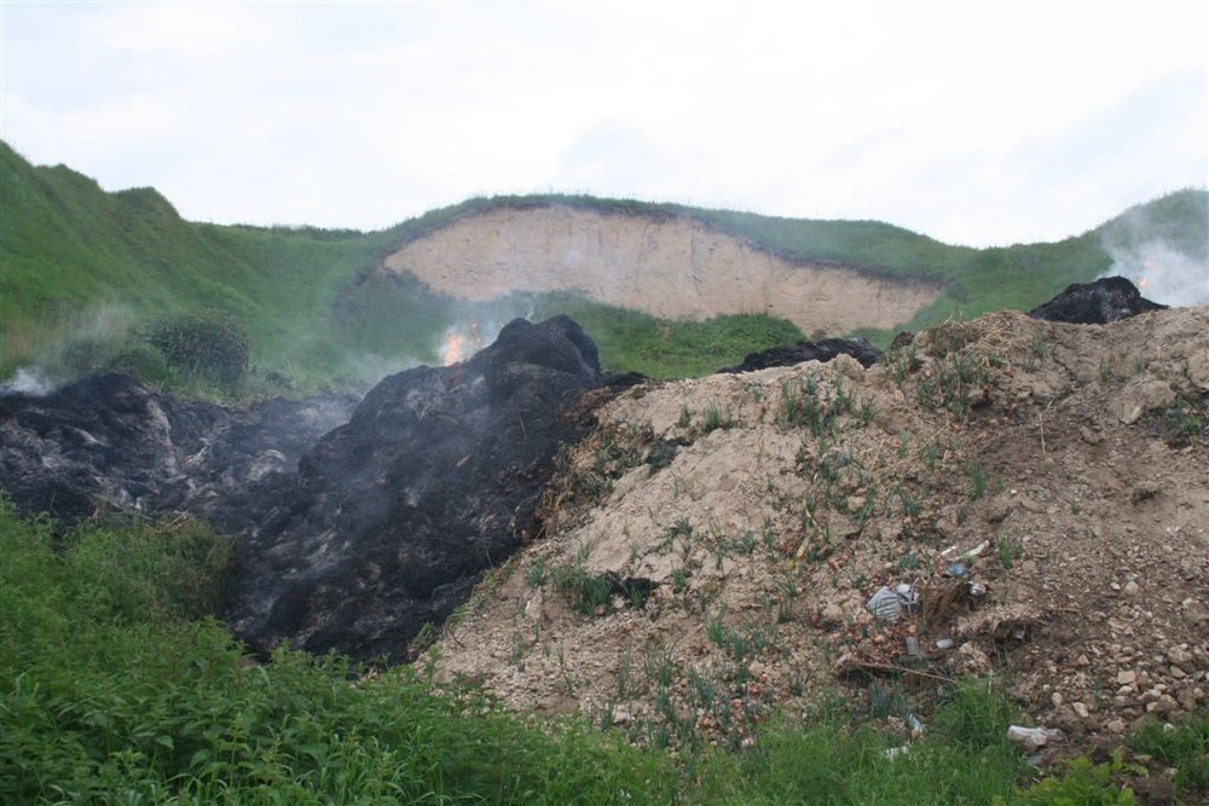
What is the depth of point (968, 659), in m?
6.471
